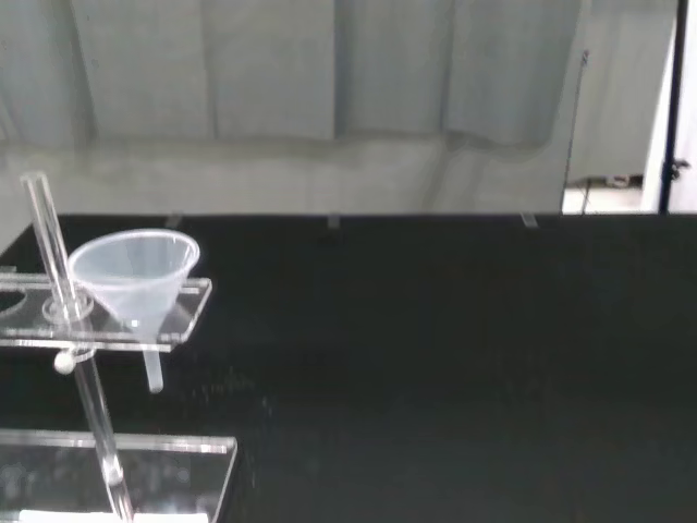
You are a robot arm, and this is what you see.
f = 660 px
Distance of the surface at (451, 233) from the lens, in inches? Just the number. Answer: 39
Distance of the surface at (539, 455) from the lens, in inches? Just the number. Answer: 24
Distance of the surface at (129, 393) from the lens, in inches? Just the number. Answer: 27
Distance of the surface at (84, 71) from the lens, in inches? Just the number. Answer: 48
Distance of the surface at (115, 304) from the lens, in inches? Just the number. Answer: 18
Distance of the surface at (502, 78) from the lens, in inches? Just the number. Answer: 50
